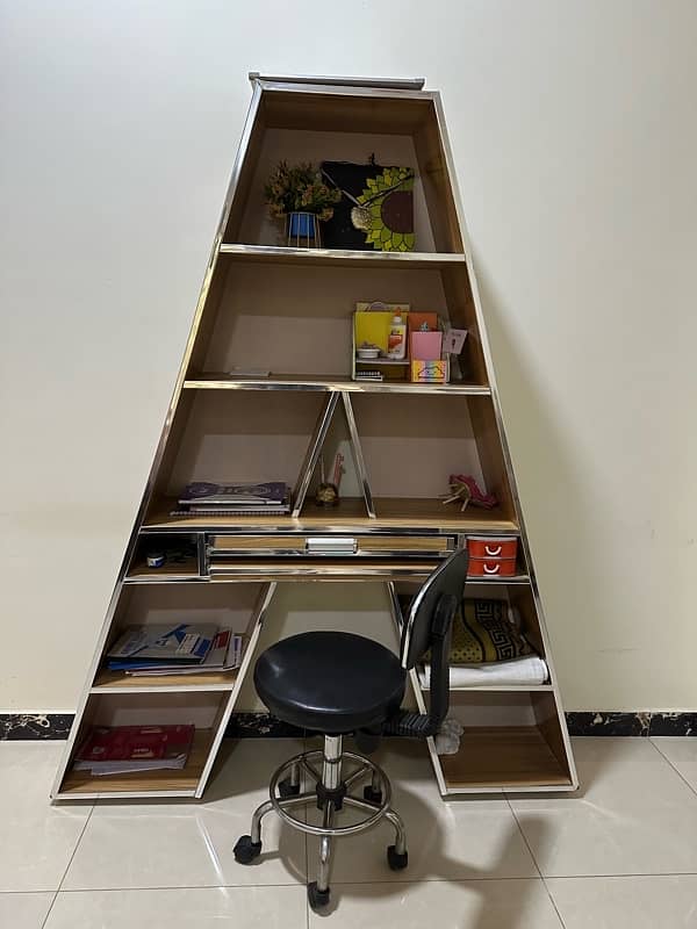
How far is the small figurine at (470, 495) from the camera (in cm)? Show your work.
Opposite edges: (442, 501), (497, 501)
Real span ≈ 17.5 cm
Span in pixels = 497 - 442 = 55 px
Focal length ≈ 670 px
Distance from the camera = focal length · real span / span in pixels = 670 · 17.5 / 55 = 213.2 cm
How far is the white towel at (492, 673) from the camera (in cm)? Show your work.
Opposite edges: (418, 677), (548, 669)
Real span ≈ 38.8 cm
Span in pixels = √((548 - 418)² + (677 - 669)²) = 130 px
Distance from the camera = focal length · real span / span in pixels = 670 · 38.8 / 130 = 200.0 cm
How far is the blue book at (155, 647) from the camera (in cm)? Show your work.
Opposite edges: (109, 650), (214, 642)
Real span ≈ 32.9 cm
Span in pixels = √((214 - 109)² + (650 - 642)²) = 105 px
Distance from the camera = focal length · real span / span in pixels = 670 · 32.9 / 105 = 209.9 cm
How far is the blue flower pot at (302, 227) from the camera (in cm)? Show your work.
Opposite edges: (288, 225), (317, 225)
Real span ≈ 8.3 cm
Span in pixels = 317 - 288 = 29 px
Distance from the camera = focal length · real span / span in pixels = 670 · 8.3 / 29 = 191.8 cm
